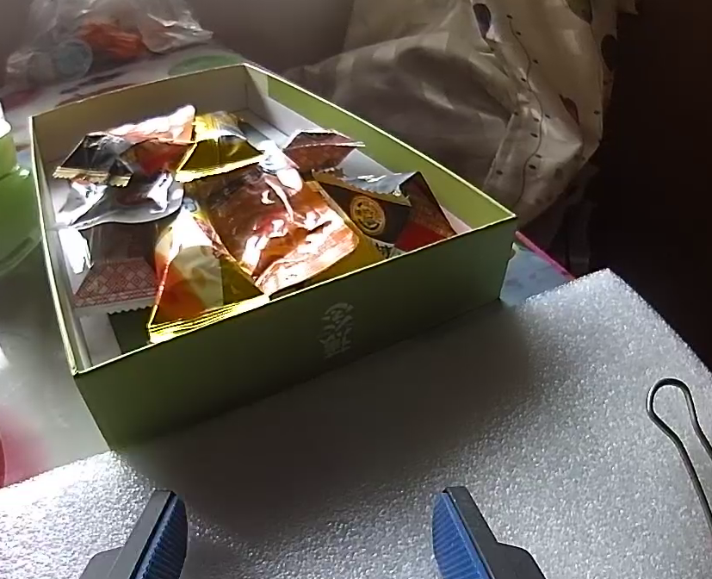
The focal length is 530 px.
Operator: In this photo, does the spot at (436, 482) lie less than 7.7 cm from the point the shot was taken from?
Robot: nope
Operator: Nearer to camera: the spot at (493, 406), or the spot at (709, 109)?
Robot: The spot at (493, 406) is the nearer one.
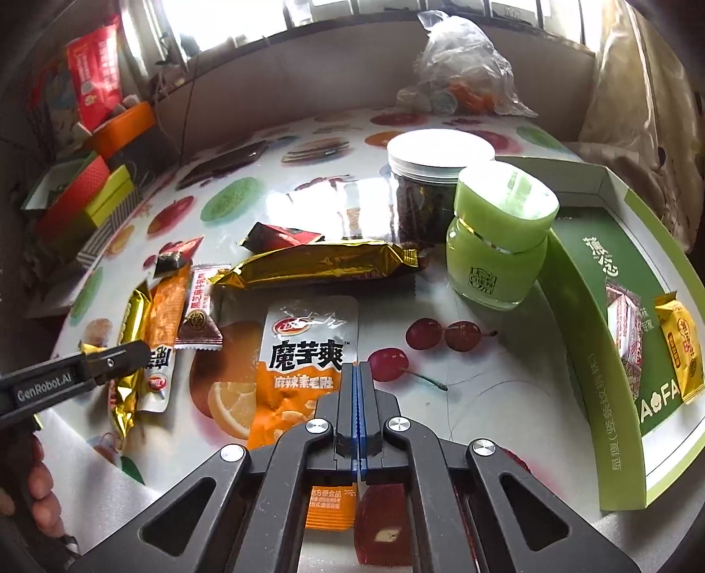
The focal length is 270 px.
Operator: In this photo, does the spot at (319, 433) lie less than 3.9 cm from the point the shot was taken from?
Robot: nope
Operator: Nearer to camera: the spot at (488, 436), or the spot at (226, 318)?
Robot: The spot at (488, 436) is the nearer one.
